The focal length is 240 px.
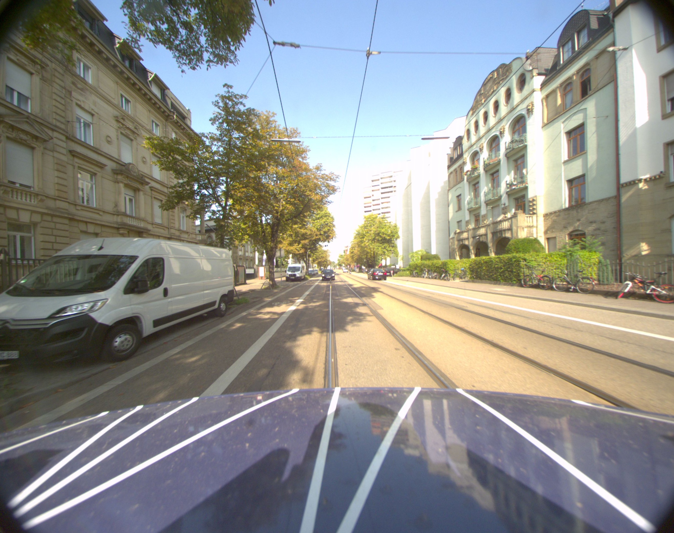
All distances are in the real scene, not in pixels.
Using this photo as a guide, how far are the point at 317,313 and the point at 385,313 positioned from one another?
8.16 ft

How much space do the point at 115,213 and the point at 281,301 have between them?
14111 mm

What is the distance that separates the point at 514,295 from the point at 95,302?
1496cm

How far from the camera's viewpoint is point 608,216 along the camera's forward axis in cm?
1439

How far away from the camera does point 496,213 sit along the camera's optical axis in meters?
24.1

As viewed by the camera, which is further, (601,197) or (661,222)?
(601,197)

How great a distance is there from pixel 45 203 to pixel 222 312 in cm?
1283

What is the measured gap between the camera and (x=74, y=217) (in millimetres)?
13564

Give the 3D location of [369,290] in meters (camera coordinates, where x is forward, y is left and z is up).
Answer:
(16.52, -2.14, -1.46)

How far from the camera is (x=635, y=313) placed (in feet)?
23.2

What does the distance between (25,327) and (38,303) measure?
53 centimetres

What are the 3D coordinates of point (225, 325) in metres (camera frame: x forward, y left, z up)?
(7.78, 3.72, -1.84)

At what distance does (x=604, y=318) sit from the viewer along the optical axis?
7.06m

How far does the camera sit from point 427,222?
4729 centimetres

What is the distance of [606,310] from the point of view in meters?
7.63

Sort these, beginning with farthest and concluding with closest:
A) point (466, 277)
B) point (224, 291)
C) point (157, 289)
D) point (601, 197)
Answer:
1. point (466, 277)
2. point (601, 197)
3. point (224, 291)
4. point (157, 289)

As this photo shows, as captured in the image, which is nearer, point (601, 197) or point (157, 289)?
point (157, 289)

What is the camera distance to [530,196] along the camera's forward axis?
1941 cm

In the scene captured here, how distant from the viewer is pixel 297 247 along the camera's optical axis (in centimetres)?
3626

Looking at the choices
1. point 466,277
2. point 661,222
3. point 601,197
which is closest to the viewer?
point 661,222

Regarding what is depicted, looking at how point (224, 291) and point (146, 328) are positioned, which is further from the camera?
point (224, 291)

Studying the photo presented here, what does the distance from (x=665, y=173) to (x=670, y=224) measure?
2.63m

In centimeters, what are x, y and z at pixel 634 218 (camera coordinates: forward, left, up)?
(1306, -1632, 280)
